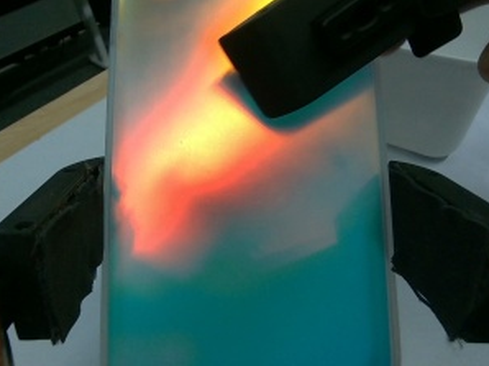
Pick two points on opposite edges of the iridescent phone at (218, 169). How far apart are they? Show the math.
True size ≈ 6.4 cm
Endpoints: (109, 169), (381, 169)
Apparent size = 381 − 109 = 272 px
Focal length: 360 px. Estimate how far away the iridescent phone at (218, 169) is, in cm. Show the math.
Depth = focal length × true size ÷ apparent size = 360 × 6.4 ÷ 272 = 8.5 cm
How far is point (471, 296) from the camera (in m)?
0.07
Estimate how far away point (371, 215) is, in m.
0.08
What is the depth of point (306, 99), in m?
0.08
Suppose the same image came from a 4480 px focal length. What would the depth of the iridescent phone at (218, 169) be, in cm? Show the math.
Depth = focal length × true size ÷ apparent size = 4480 × 6.4 ÷ 272 = 105.4 cm
